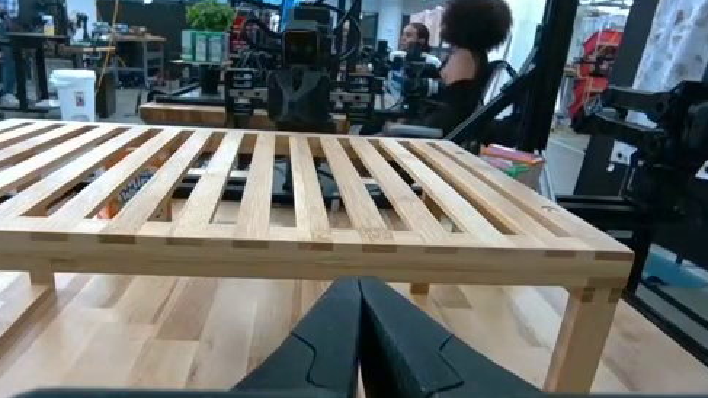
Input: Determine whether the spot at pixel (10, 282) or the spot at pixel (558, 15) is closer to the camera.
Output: the spot at pixel (10, 282)
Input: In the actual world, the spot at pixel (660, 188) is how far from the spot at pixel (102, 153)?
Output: ~0.861 m
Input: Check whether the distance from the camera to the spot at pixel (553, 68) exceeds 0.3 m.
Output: yes
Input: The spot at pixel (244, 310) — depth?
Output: ~0.453 m
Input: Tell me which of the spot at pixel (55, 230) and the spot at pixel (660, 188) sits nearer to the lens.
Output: the spot at pixel (55, 230)
